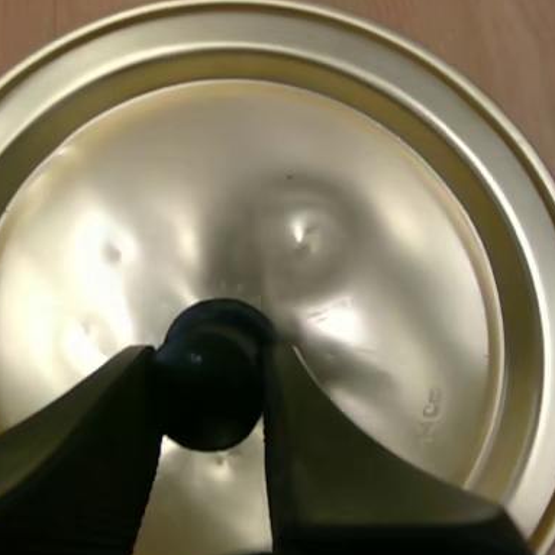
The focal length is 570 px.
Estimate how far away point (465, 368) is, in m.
0.148
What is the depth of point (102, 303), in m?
0.153
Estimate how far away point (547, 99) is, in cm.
27.0
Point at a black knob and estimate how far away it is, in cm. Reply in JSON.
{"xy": [213, 371], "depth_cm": 11.6}
